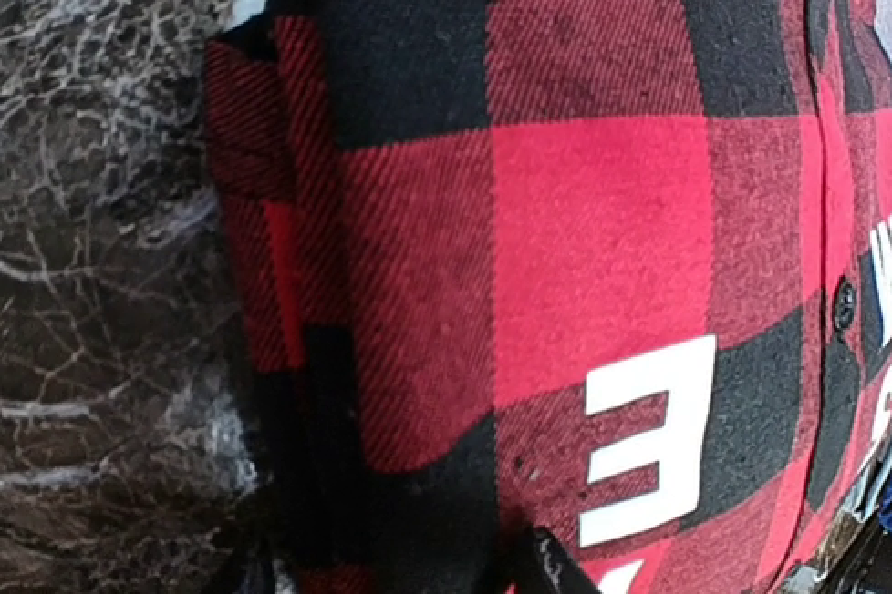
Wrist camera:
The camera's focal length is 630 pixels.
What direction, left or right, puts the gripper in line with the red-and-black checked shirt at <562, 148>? Easy: right.
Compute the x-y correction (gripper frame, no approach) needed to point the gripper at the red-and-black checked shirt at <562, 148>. You'd move 20 millimeters to the right and 65 millimeters up.
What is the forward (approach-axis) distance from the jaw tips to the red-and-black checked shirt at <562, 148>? 11 millimeters more.
